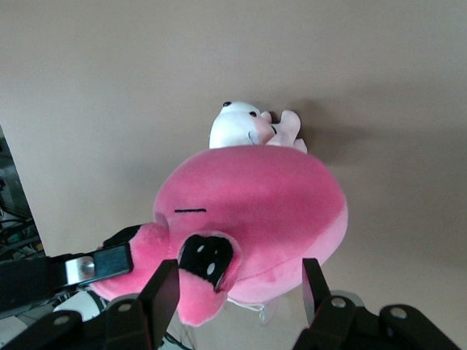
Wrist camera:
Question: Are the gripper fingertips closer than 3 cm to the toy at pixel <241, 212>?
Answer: No

